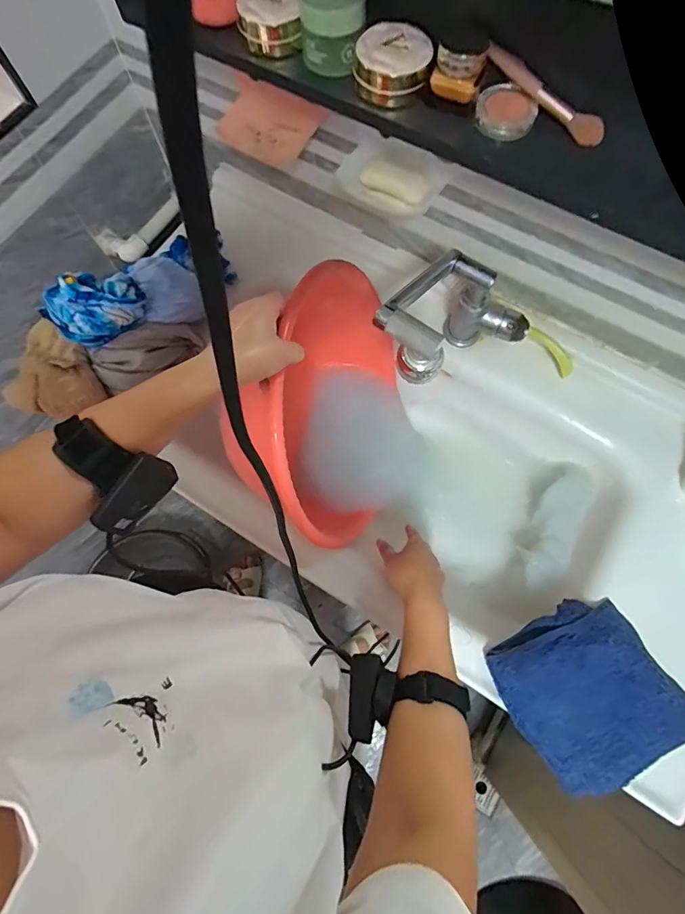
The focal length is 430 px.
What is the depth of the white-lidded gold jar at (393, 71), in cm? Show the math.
Edge pixels: (393, 22), (393, 109)
Real size parallel to the image plane ≈ 8.5 cm
Size in the image = 109 - 22 = 87 px
Depth = focal length × real size / size in the image = 430 × 8.5 / 87 = 42.0 cm
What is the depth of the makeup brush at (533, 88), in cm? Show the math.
Edge pixels: (491, 43), (598, 145)
Real size parallel to the image plane ≈ 13.7 cm
Size in the image = √((598 - 491)² + (145 - 43)²) = 148 px
Depth = focal length × real size / size in the image = 430 × 13.7 / 148 = 39.8 cm
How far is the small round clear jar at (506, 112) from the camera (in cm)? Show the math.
Edge pixels: (474, 113), (538, 113)
Real size parallel to the image plane ≈ 6.1 cm
Size in the image = 538 - 474 = 64 px
Depth = focal length × real size / size in the image = 430 × 6.1 / 64 = 41.0 cm
